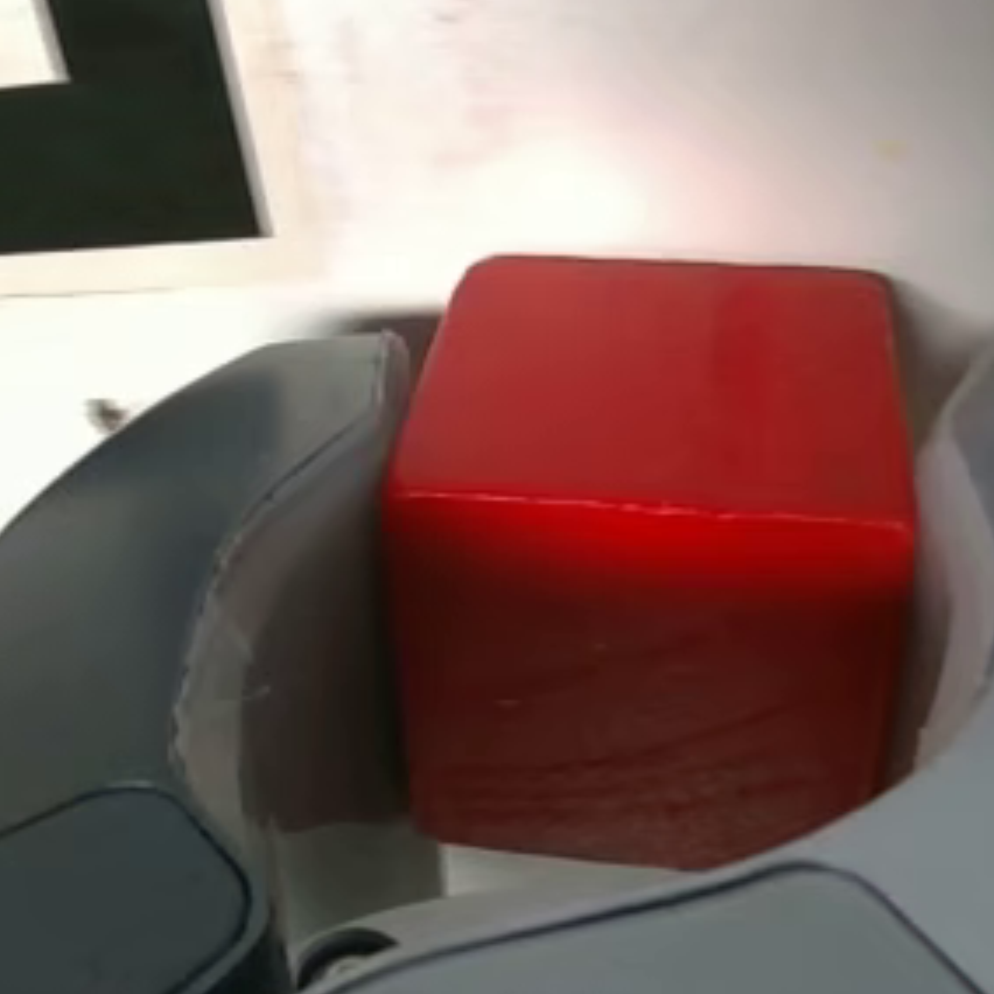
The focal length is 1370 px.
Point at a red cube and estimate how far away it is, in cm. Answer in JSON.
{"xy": [656, 547], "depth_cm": 10.5}
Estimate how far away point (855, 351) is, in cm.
11.8
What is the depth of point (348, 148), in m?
0.137
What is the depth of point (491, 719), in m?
0.119
